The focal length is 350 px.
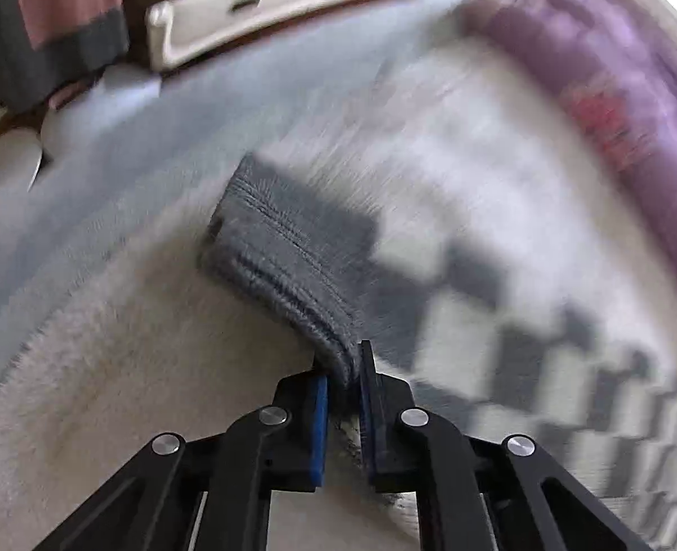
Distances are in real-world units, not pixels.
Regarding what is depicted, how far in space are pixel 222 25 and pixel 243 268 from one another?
94.6 cm

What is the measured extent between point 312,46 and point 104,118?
76.4cm

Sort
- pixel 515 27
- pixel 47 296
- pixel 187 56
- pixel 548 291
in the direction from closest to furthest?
pixel 47 296, pixel 548 291, pixel 515 27, pixel 187 56

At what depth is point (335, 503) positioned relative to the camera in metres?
0.12

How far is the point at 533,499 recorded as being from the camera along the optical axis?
1.86 inches

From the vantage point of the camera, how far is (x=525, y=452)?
0.200 feet

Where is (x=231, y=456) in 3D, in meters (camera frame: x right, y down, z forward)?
(-0.022, 0.038, 0.062)

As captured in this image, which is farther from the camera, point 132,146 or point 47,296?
point 132,146

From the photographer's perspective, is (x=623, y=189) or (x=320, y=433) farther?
(x=623, y=189)

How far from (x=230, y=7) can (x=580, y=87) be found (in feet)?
2.83

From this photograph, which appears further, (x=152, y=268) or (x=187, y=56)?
(x=187, y=56)

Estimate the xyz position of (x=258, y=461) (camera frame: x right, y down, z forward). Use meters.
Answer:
(-0.016, 0.038, 0.062)

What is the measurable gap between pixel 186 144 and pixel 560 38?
0.35 meters

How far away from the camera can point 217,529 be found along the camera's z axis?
0.04 m

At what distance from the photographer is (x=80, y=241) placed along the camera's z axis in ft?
0.41

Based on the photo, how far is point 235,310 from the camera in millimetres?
137

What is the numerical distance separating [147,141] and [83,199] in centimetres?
4.2

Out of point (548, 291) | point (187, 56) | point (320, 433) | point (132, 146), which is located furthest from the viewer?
point (187, 56)

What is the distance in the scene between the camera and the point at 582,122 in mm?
262

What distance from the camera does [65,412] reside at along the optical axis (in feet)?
0.34

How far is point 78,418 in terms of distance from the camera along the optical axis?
0.341 feet

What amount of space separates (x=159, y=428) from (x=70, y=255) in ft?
0.28

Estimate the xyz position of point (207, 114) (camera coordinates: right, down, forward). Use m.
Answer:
(-0.068, -0.082, 0.156)
